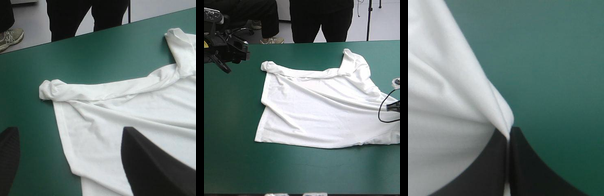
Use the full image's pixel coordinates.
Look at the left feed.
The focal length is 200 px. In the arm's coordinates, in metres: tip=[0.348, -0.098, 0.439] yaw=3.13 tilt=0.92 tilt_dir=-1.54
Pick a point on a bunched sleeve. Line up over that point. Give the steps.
Bunched sleeve: at (53, 90)
Where the gripper would land: (82, 192)
Offset right in the picture ~ -0.062 m
Offset up in the picture ~ 0.234 m
Picture right, in the arm's axes = (cos(yaw), sin(yaw)) = (cos(3.13), sin(3.13)) = (-1.000, 0.012)
Picture up, in the arm's axes = (-sin(yaw), cos(yaw)) = (-0.012, -1.000)
Move = offset right * picture right + offset up * picture up = -0.062 * (-1.000, 0.012) + 0.234 * (-0.012, -1.000) = (0.059, -0.235) m
Target = tip + move = (0.348, -0.098) + (0.059, -0.235) = (0.407, -0.333) m
Length of the move = sqrt(0.059**2 + (-0.235)**2) = 0.242 m
Lined up already (within 0.02 m)? 0.242 >= 0.02, so no
